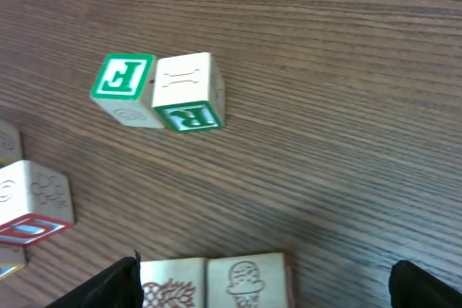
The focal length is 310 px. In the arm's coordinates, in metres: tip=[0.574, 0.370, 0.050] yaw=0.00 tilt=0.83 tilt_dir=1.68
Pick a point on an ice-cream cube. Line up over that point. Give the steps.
Ice-cream cube: pixel (249, 288)
Spot straight below the gripper: (280, 278)
Gap right in the picture ≈ -0.012 m
Gap up in the picture ≈ -0.004 m
Picture right, in the arm's axes = (cos(yaw), sin(yaw)) = (cos(0.00), sin(0.00)) = (1.000, 0.000)
Picture up, in the arm's axes = (-sin(yaw), cos(yaw)) = (0.000, 1.000)
Move = gap right × picture right + gap up × picture up = -0.012 × (1.000, 0.000) + (-0.004) × (0.000, 1.000) = (-0.012, -0.004) m
Goal = tip + move = (0.574, 0.370) + (-0.012, -0.004) = (0.562, 0.366) m
Length of the move = √((-0.012)² + (-0.004)²) = 0.013 m
Lined up before the move (within 0.02 m)? 0.013 < 0.02, so yes
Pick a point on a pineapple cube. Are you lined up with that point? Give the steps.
Pineapple cube: pixel (171, 298)
Spot straight below the gripper: (280, 278)
Gap right in the picture ≈ -0.042 m
Gap up in the picture ≈ -0.008 m
Picture right, in the arm's axes = (cos(yaw), sin(yaw)) = (cos(0.00), sin(0.00)) = (1.000, 0.000)
Picture up, in the arm's axes = (-sin(yaw), cos(yaw)) = (0.000, 1.000)
Move = gap right × picture right + gap up × picture up = -0.042 × (1.000, 0.000) + (-0.008) × (0.000, 1.000) = (-0.042, -0.008) m
Goal = tip + move = (0.574, 0.370) + (-0.042, -0.008) = (0.532, 0.362) m
Length of the move = √((-0.042)² + (-0.008)²) = 0.043 m
Lined up (within 0.02 m)? 0.043 ≥ 0.02, so no
